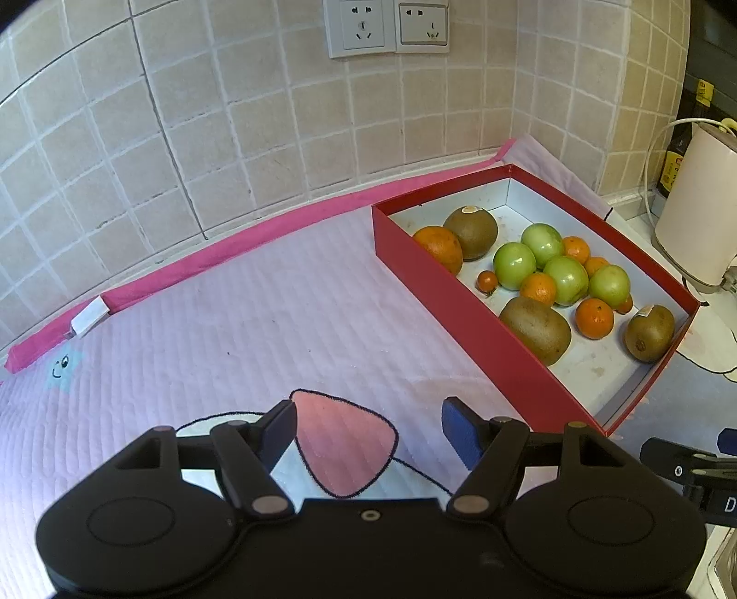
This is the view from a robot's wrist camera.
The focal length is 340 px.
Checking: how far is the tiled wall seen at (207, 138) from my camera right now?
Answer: It's about 0.325 m away.
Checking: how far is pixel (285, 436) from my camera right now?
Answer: It's about 0.121 m away.
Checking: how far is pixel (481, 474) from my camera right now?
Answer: It's about 0.070 m away.
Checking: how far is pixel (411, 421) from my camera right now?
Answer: It's about 0.263 m away.
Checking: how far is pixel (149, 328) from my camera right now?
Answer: It's about 0.343 m away.
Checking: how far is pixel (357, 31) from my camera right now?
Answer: It's about 0.300 m away.
